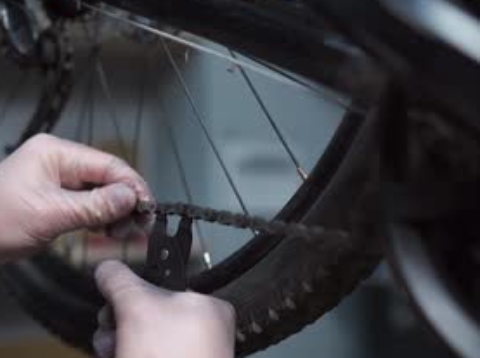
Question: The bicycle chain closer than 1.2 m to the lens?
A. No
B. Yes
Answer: B

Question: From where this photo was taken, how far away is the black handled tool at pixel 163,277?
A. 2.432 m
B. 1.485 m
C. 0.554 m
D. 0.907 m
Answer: C

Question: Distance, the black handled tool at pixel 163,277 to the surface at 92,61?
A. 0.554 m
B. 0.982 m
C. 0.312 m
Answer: C

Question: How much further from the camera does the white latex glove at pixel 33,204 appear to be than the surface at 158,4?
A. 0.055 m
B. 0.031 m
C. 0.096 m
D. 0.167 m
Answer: C

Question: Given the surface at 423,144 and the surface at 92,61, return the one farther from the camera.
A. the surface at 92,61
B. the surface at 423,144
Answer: A

